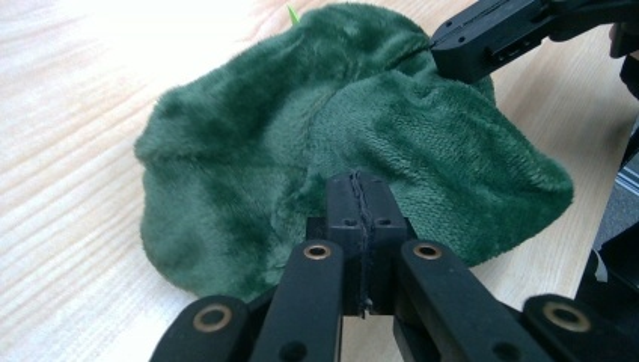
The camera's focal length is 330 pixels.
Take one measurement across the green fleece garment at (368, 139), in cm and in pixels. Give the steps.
Physical size ≈ 13.2 cm
Endpoints: (144, 174), (505, 119)
Size in the image = √((505 − 144)² + (174 − 119)²) = 365 px
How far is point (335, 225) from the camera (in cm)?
7.6
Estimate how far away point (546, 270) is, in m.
0.175
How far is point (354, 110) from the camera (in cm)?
13.5
